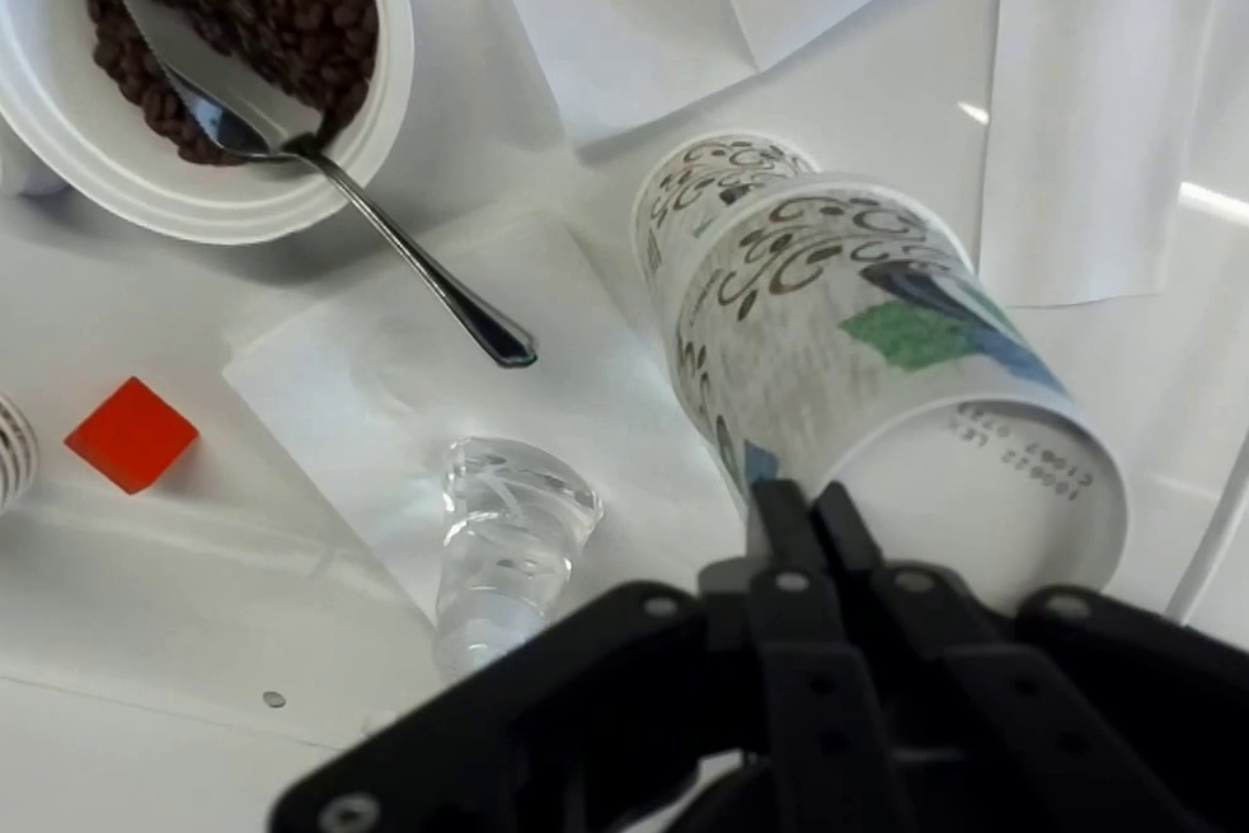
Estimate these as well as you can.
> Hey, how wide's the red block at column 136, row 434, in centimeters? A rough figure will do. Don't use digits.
four centimetres
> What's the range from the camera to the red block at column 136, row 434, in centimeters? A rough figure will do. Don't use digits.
forty-four centimetres
